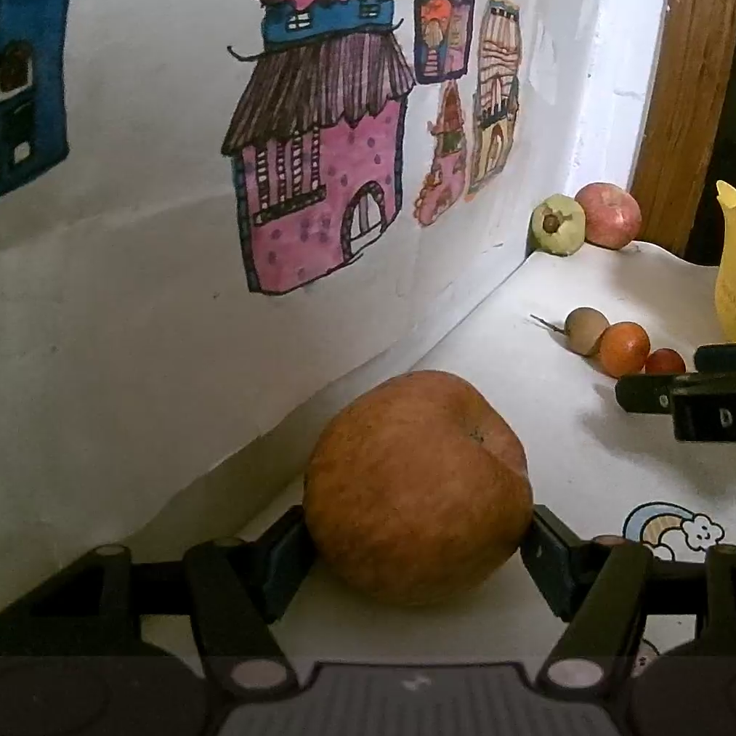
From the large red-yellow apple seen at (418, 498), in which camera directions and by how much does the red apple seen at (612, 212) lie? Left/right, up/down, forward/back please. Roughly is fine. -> right by 0.18 m, up by 0.19 m, forward by 0.34 m
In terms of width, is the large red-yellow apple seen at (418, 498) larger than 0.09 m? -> no
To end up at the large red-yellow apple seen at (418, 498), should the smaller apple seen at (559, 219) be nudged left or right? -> left
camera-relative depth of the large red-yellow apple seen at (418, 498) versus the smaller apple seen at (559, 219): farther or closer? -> closer
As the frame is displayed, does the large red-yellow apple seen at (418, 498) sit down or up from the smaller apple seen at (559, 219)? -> down
